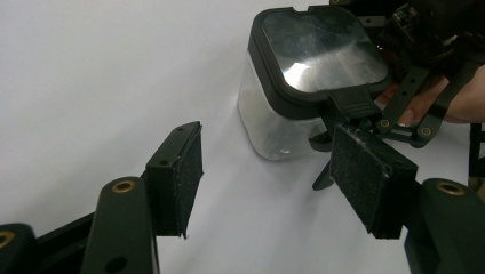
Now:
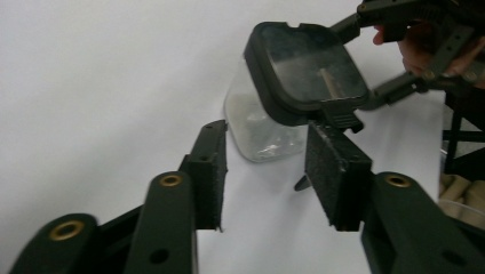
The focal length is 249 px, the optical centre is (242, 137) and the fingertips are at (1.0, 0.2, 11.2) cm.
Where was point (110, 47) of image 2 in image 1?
[116, 46]
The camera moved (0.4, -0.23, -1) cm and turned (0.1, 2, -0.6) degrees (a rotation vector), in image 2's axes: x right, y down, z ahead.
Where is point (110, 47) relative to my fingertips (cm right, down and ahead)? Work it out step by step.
Same point in image 1: (116, 46)
Lens distortion: small
With the camera's turn undone = (116, 46) rotated by (-0.1, -2, 0.6) degrees = (106, 43)
Parallax in x = 106 − 110 = -4 px, too small to triangulate
Estimated depth ≈ 22.9 cm
Right of the camera ≈ -12.3 cm
Down from the camera ≈ -8.4 cm
From the fingertips = (right, down, depth) − fingertips = (-12.3, -8.4, 22.9) − (1.0, 0.2, 11.2) = (-13.3, -8.6, 11.7) cm
Would the fingertips close on that exact spot? no
